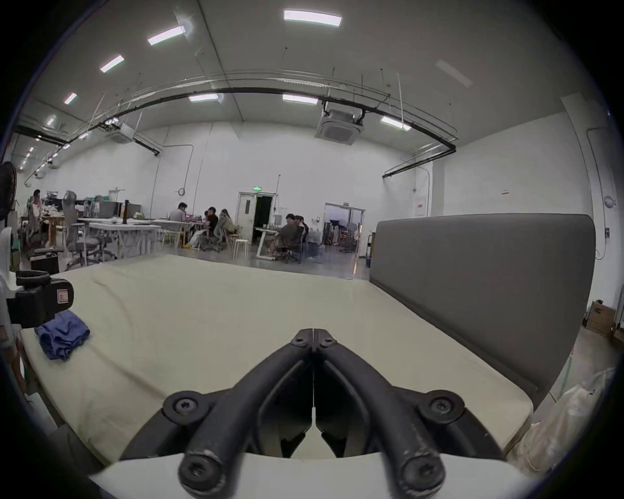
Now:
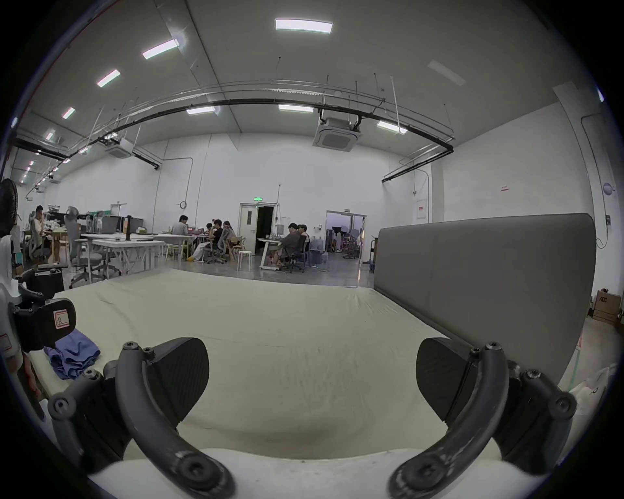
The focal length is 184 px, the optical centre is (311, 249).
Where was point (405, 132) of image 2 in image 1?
[408, 128]
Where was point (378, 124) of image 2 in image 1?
[382, 119]
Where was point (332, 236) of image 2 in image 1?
[330, 229]
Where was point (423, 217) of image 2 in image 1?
[422, 214]
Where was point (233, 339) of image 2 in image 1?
[226, 322]
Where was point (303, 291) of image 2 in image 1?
[298, 280]
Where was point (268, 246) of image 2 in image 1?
[265, 235]
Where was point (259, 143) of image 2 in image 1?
[260, 132]
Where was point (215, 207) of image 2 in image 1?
[213, 195]
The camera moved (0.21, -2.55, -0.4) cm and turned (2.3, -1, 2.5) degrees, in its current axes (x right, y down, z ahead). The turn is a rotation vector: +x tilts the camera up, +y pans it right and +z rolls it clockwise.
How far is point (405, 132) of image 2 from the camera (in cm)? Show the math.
Match in image 1: (408, 128)
Lens distortion: too large to triangulate
Estimated depth ≈ 549.9 cm
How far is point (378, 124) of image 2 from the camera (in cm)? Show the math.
Match in image 1: (382, 119)
Lens distortion: too large to triangulate
Estimated depth ≈ 535.6 cm
